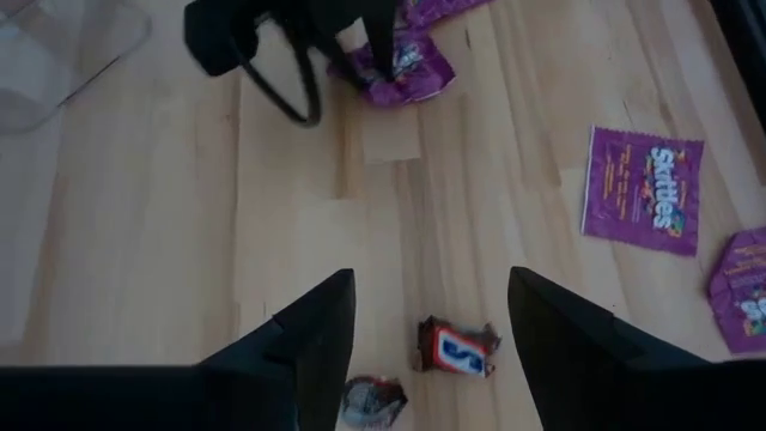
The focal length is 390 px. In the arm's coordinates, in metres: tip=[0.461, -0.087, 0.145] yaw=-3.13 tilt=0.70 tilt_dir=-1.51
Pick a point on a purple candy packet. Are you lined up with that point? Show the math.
Purple candy packet: at (424, 72)
Going straight down, the gripper lands at: (414, 323)
Gap right in the picture ≈ 0.011 m
Gap up in the picture ≈ 0.183 m
Picture right, in the arm's axes = (cos(yaw), sin(yaw)) = (cos(-3.13), sin(-3.13)) = (-1.000, -0.012)
Picture up, in the arm's axes = (-sin(yaw), cos(yaw)) = (0.012, -1.000)
Move = gap right × picture right + gap up × picture up = 0.011 × (-1.000, -0.012) + 0.183 × (0.012, -1.000) = (-0.009, -0.183) m
Goal = tip + move = (0.461, -0.087) + (-0.009, -0.183) = (0.452, -0.270) m
Distance to move = √((-0.009)² + (-0.183)²) = 0.183 m
Lined up (within 0.02 m)? 0.183 ≥ 0.02, so no
